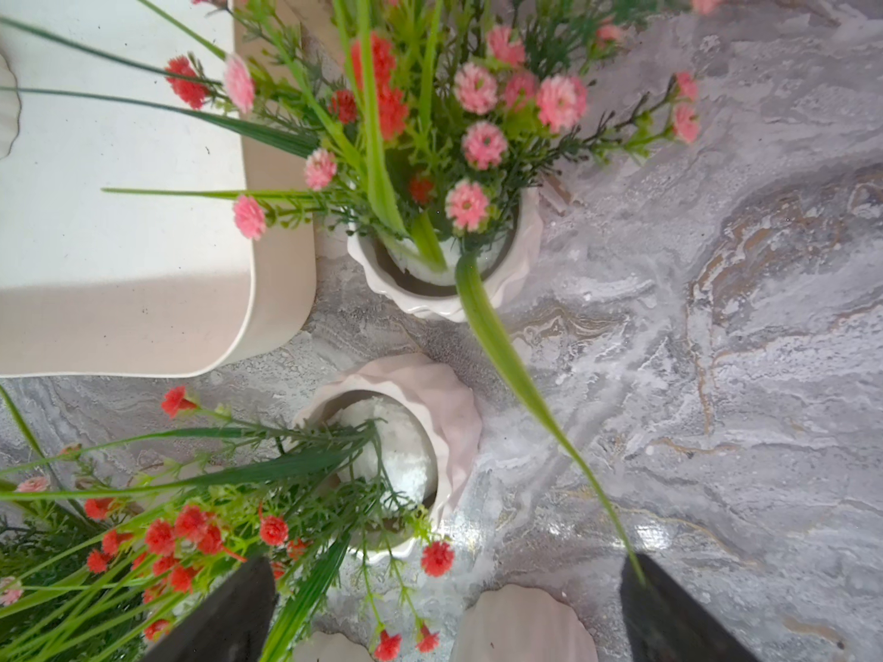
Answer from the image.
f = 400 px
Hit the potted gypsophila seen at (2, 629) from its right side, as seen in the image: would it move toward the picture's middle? no
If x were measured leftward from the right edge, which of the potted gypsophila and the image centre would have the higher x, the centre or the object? the object
